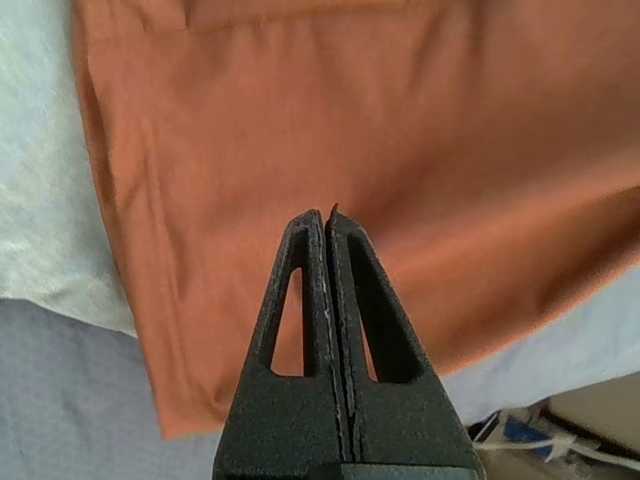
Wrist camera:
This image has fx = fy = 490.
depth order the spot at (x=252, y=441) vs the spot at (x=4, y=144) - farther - The spot at (x=4, y=144).
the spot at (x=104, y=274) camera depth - 25 cm.
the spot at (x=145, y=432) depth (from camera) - 30 cm.
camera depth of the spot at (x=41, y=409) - 26 cm.
